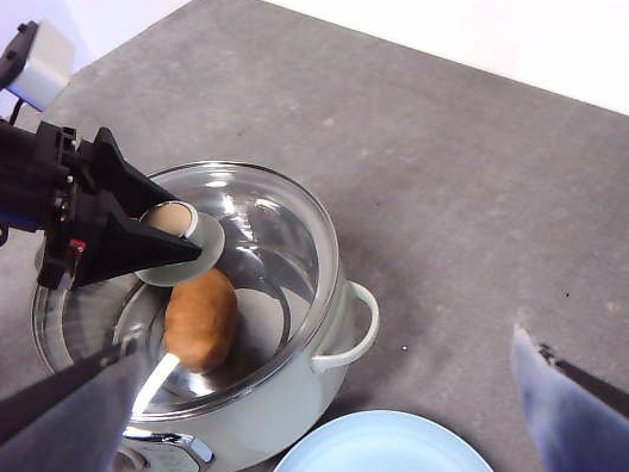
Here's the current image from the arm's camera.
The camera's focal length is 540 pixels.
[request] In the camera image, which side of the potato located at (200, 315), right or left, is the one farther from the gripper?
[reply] left
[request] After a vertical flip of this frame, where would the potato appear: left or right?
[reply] left
